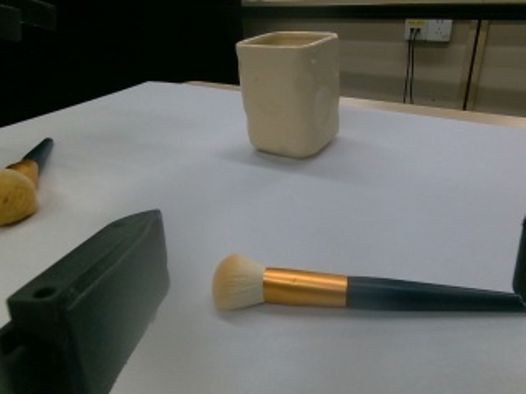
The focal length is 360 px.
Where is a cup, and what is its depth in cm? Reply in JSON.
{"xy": [288, 60], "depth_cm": 30.9}
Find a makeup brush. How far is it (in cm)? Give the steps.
Position in the image: (4, 187)
Edges: (8, 165), (34, 211)
Apparent size = sqrt((34 - 8)^2 + (211 - 165)^2) = 53 px
Real size ≈ 4.4 cm
Distance = focal length * real size / apparent size = 360 * 4.4 / 53 = 29.9 cm
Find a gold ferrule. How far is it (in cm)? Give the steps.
Position in the image: (293, 287)
Edges: (264, 284), (345, 292)
Apparent size = sqrt((345 - 264)^2 + (292 - 284)^2) = 81 px
Real size ≈ 4.4 cm
Distance = focal length * real size / apparent size = 360 * 4.4 / 81 = 19.6 cm
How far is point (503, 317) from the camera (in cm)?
18.9
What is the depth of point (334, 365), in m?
0.172
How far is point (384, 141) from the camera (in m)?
0.390
